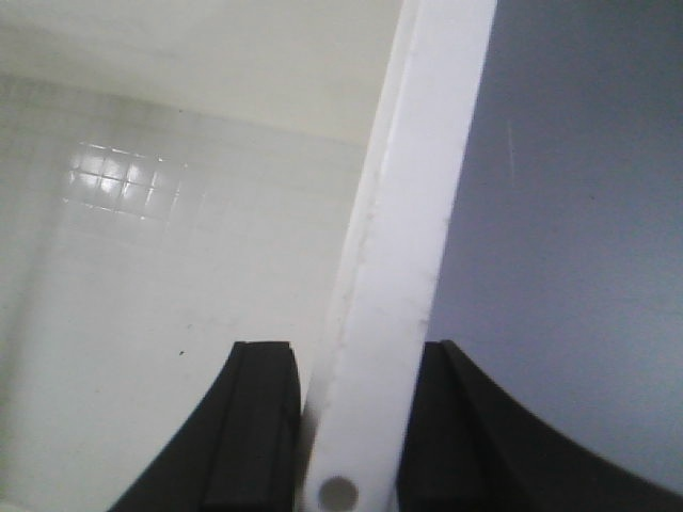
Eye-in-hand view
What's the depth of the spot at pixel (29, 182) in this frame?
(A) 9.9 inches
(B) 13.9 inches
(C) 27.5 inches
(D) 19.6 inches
B
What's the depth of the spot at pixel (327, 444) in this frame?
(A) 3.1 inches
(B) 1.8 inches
A
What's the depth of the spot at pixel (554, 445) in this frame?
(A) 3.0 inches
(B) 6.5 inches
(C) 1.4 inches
A
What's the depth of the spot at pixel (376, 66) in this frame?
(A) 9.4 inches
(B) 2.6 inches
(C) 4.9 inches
A
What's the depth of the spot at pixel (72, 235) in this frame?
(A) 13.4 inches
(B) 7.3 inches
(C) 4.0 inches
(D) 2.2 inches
A
